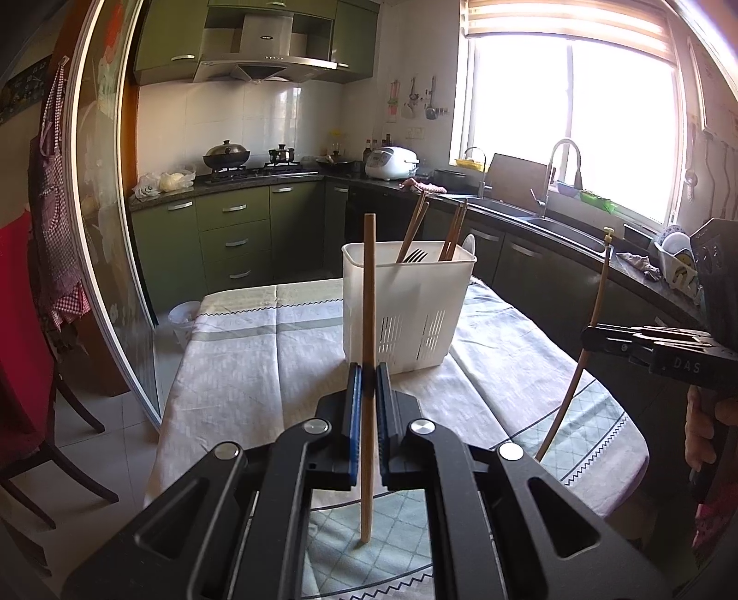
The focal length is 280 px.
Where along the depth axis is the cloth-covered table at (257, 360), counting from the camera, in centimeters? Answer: Roughly 36cm from the viewpoint.
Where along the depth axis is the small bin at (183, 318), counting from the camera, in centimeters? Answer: Roughly 134cm from the viewpoint.
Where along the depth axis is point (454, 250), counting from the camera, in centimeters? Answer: Roughly 32cm from the viewpoint.
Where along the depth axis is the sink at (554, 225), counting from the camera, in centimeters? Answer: Roughly 107cm from the viewpoint.
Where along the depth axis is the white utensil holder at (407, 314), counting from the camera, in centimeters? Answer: Roughly 30cm from the viewpoint.
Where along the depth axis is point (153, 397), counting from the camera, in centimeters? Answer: Roughly 89cm from the viewpoint.
